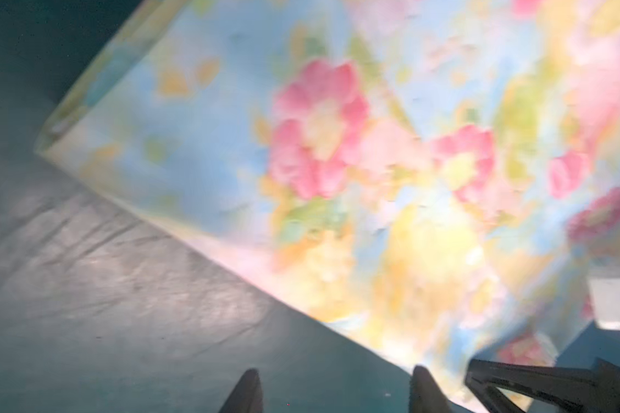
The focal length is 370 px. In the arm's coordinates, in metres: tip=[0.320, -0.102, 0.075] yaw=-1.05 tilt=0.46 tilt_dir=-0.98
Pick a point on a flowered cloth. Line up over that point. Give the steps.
Flowered cloth: at (359, 105)
Going straight down, the gripper lands at: (265, 242)
Gap right in the picture: about 0.041 m
Gap up in the picture: about 0.046 m
Picture right, in the arm's axes = (cos(yaw), sin(yaw)) = (cos(-1.05), sin(-1.05)) = (0.498, -0.867)
Picture up, in the arm's axes = (-sin(yaw), cos(yaw)) = (0.867, 0.498)
Move = gap right * picture right + gap up * picture up = 0.041 * (0.498, -0.867) + 0.046 * (0.867, 0.498) = (0.060, -0.013) m
New position = tip + move = (0.320, -0.102) + (0.060, -0.013) = (0.380, -0.115) m
Length of the move = sqrt(0.060^2 + (-0.013)^2) = 0.061 m
Lined up to begin with (within 0.02 m)? 0.061 >= 0.02, so no
